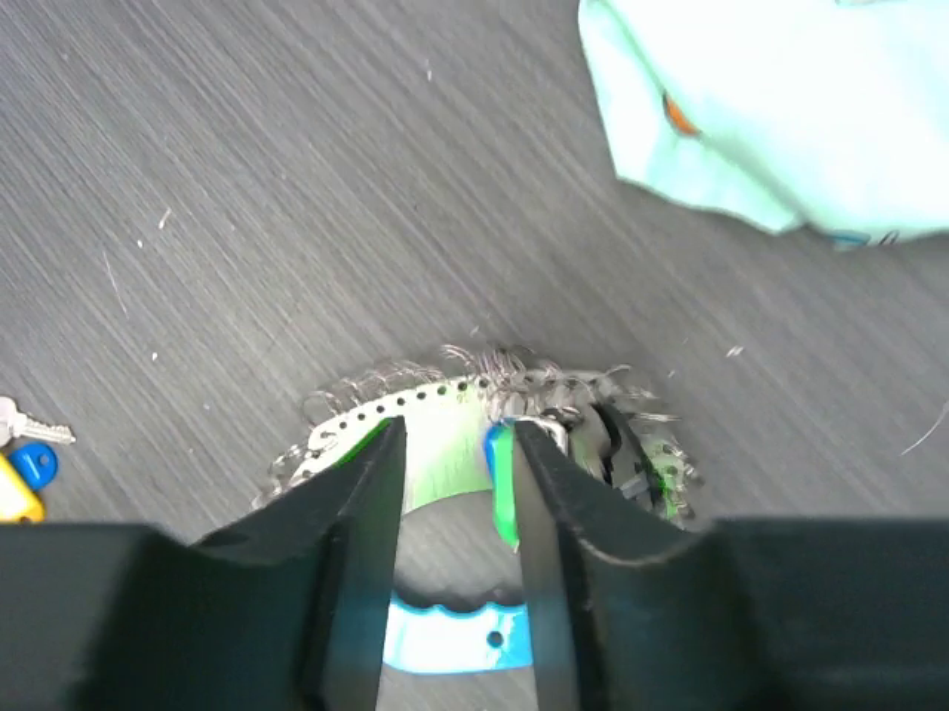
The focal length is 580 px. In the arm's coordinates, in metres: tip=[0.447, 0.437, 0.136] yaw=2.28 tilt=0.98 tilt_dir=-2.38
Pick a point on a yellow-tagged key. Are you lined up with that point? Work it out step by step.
Yellow-tagged key: at (21, 507)
Where the gripper would land if lowered vertically: (483, 427)
Error right in the picture ≈ -0.226 m
Error up in the picture ≈ -0.039 m
Picture right, in the arm's axes = (cos(yaw), sin(yaw)) = (cos(2.28), sin(2.28)) = (-0.651, 0.759)
Picture up, in the arm's axes = (-sin(yaw), cos(yaw)) = (-0.759, -0.651)
Move = error right · picture right + error up · picture up = -0.226 · (-0.651, 0.759) + (-0.039) · (-0.759, -0.651) = (0.177, -0.146) m
New position = tip + move = (0.447, 0.437) + (0.177, -0.146) = (0.624, 0.291) m
Distance to move = √(0.177² + (-0.146)²) = 0.229 m
Lined up (within 0.02 m)? 0.229 ≥ 0.02, so no
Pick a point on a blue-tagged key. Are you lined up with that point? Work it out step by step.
Blue-tagged key: at (34, 459)
Where the gripper would land if lowered vertically: (483, 427)
Error right in the picture ≈ -0.222 m
Error up in the picture ≈ -0.016 m
Picture right, in the arm's axes = (cos(yaw), sin(yaw)) = (cos(2.28), sin(2.28)) = (-0.651, 0.759)
Picture up, in the arm's axes = (-sin(yaw), cos(yaw)) = (-0.759, -0.651)
Move = error right · picture right + error up · picture up = -0.222 · (-0.651, 0.759) + (-0.016) · (-0.759, -0.651) = (0.157, -0.158) m
New position = tip + move = (0.447, 0.437) + (0.157, -0.158) = (0.604, 0.279) m
Distance to move = √(0.157² + (-0.158)²) = 0.223 m
Lined up (within 0.02 m)? 0.223 ≥ 0.02, so no
